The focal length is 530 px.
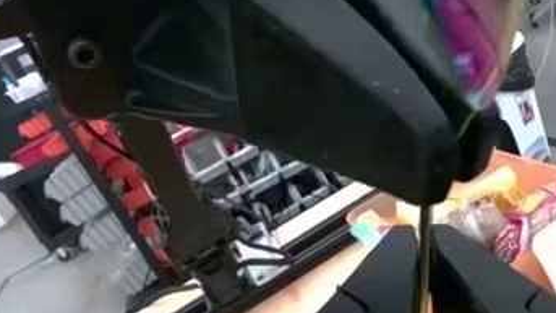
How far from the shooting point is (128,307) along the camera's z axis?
286.8cm

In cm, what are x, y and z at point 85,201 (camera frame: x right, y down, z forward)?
(-91.7, 22.1, 273.2)

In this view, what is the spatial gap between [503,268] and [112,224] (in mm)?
2832

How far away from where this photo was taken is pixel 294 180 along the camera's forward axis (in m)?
2.357

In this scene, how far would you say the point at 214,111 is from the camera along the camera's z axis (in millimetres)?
93

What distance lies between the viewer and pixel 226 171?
90.51 inches

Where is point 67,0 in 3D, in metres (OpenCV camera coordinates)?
(-0.035, -0.027, 0.096)

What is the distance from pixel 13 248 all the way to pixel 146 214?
2.777 meters

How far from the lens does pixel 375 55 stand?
0.067 meters

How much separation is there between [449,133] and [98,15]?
6.8 centimetres

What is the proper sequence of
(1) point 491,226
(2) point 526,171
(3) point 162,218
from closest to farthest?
(1) point 491,226 < (2) point 526,171 < (3) point 162,218

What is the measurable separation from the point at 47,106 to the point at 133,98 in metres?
2.642

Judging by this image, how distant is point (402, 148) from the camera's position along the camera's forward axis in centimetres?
6.5

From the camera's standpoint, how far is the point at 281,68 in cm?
7.4

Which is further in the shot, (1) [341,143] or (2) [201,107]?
(2) [201,107]

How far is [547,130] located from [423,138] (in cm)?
279.9

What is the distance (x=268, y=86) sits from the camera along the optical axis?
0.078 meters

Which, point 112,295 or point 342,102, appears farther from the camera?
point 112,295

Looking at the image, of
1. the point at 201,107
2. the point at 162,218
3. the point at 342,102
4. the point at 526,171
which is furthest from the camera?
the point at 162,218

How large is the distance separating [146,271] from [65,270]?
1466 mm

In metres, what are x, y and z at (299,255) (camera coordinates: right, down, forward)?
(0.031, 0.131, 0.700)

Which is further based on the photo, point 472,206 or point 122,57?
point 472,206

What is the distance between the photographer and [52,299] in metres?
3.606
